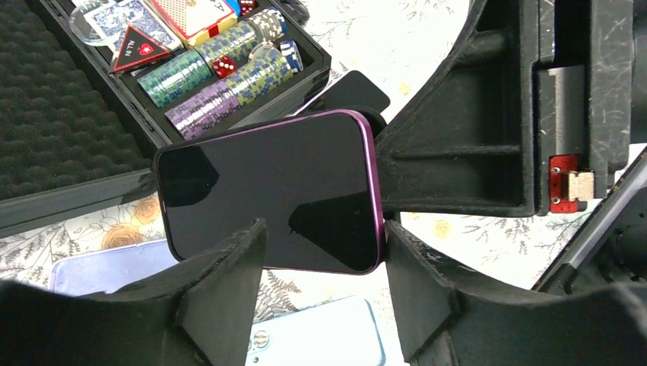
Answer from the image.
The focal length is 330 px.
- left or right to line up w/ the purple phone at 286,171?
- left
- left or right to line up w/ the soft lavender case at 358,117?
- right
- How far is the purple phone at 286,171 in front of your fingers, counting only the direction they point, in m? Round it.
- 0.02 m
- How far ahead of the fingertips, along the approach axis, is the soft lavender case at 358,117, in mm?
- 22 mm
